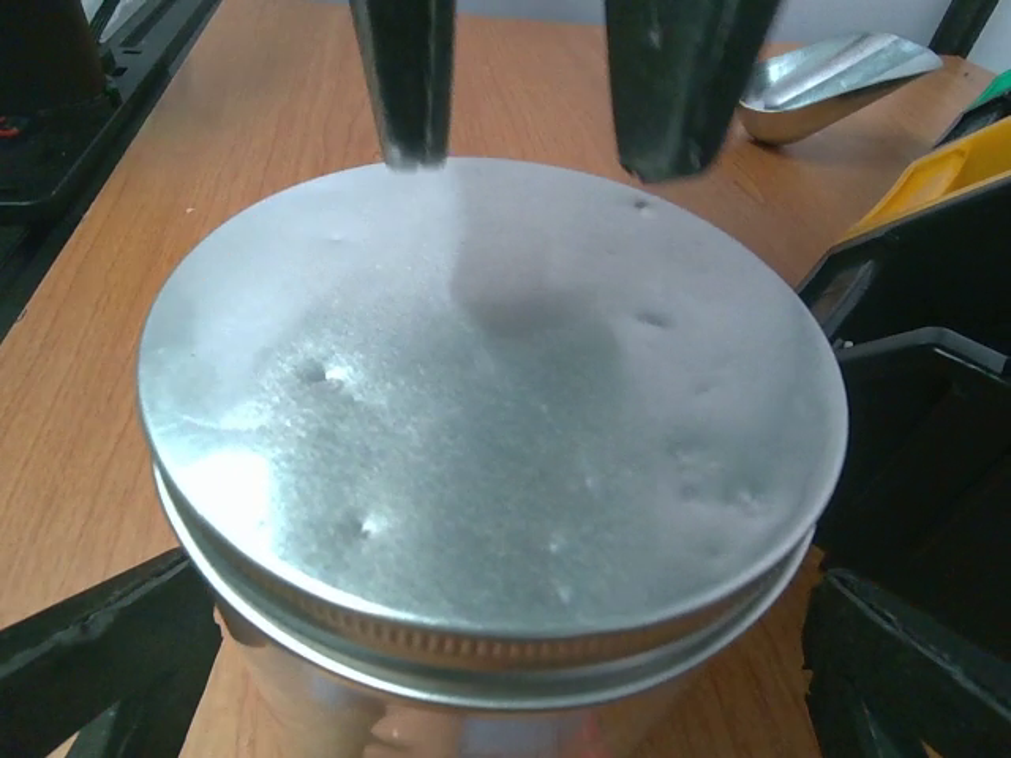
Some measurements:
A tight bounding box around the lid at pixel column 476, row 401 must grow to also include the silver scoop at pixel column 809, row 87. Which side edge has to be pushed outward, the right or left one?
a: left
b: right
b: right
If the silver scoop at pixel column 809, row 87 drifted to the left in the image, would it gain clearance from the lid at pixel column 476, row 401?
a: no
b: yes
a: no
